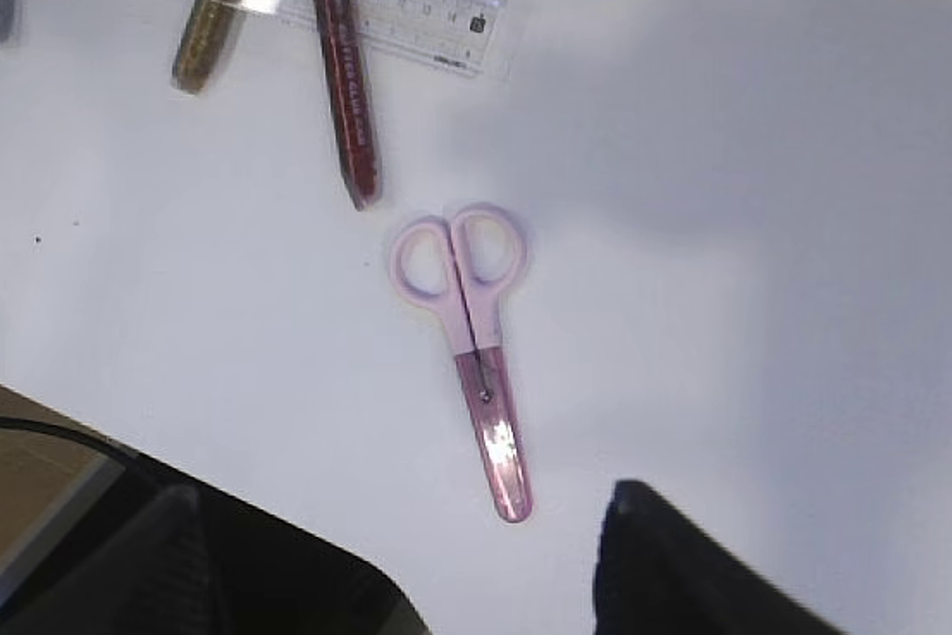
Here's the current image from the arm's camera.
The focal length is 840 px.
Depth aside, aligning with the ruler needs a move of 12 mm right and 49 mm up.
Right now, the pink scissors is 206 mm from the gripper tips.
Only counting the approach direction, the ruler is forward of the fingertip plane by 245 mm.
